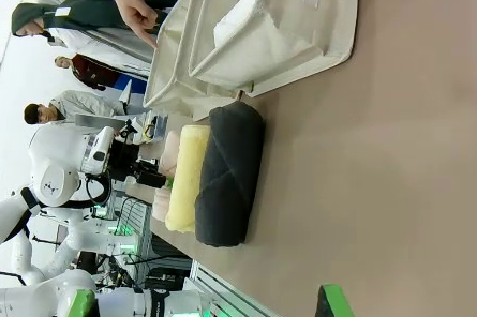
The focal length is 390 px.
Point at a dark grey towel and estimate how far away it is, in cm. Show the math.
Position in the image: (230, 163)
Endpoints: (218, 245), (240, 102)
Span in the image = √((240 − 218)² + (245 − 102)²) = 145 px
True span ≈ 21.5 cm
Depth = focal length × true span / span in the image = 390 × 21.5 / 145 = 57.8 cm
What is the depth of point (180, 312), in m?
1.031
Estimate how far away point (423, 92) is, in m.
0.314
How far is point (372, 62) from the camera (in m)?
0.383
